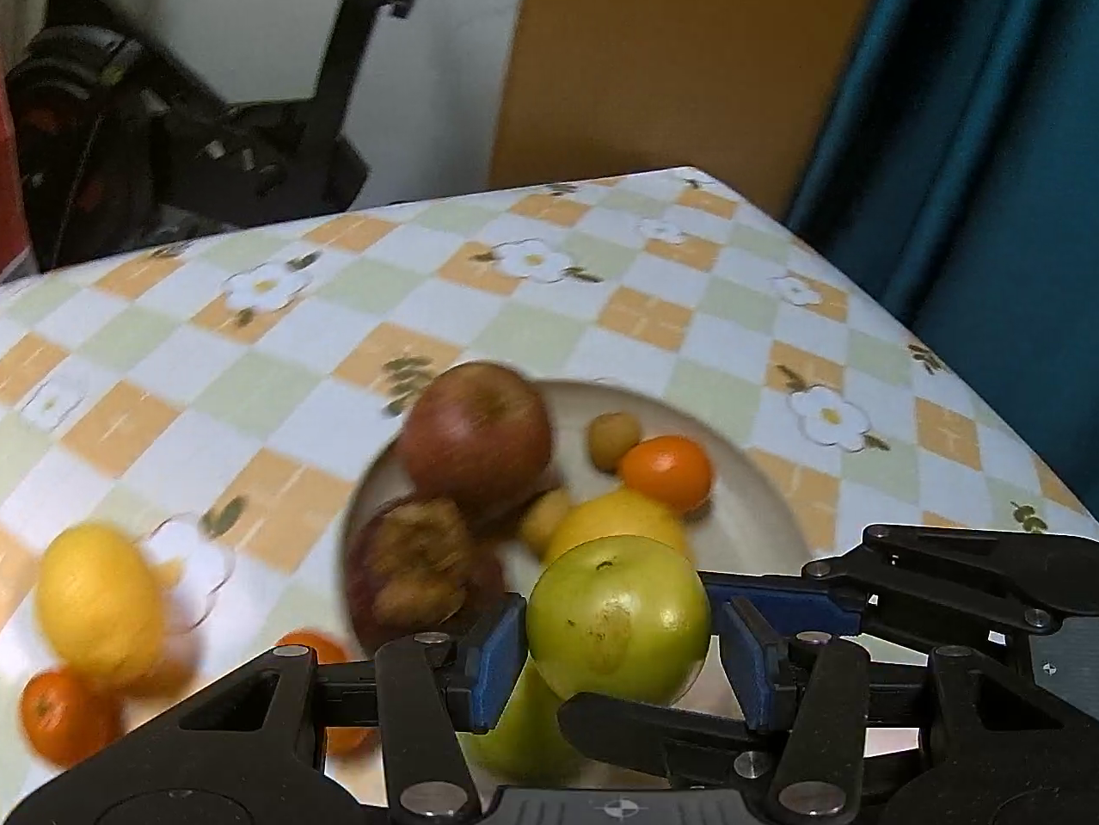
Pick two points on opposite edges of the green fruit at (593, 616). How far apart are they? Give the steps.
Actual size ≈ 4.0 cm
Edges: (526, 613), (709, 622)
Apparent size = √((709 − 526)² + (622 − 613)²) = 183 px
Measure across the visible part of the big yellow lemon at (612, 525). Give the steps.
Actual size ≈ 4.3 cm
Edges: (557, 528), (680, 522)
Apparent size = √((680 − 557)² + (528 − 522)²) = 123 px
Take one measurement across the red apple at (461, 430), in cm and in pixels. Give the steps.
Actual size ≈ 5.6 cm
Edges: (410, 410), (547, 465)
Apparent size = √((547 − 410)² + (465 − 410)²) = 148 px
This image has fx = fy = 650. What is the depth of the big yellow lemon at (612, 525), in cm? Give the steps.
Distance from the camera = focal length × actual size / apparent size = 650 × 4.3 / 123 = 22.7 cm
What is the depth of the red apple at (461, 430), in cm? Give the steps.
Distance from the camera = focal length × actual size / apparent size = 650 × 5.6 / 148 = 24.6 cm
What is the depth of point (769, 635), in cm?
12.0
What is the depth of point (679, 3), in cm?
47.3
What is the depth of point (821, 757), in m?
0.07
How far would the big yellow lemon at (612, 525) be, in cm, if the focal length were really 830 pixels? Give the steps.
Distance from the camera = focal length × actual size / apparent size = 830 × 4.3 / 123 = 29.0 cm
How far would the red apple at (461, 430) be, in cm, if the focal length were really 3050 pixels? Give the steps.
Distance from the camera = focal length × actual size / apparent size = 3050 × 5.6 / 148 = 115.4 cm
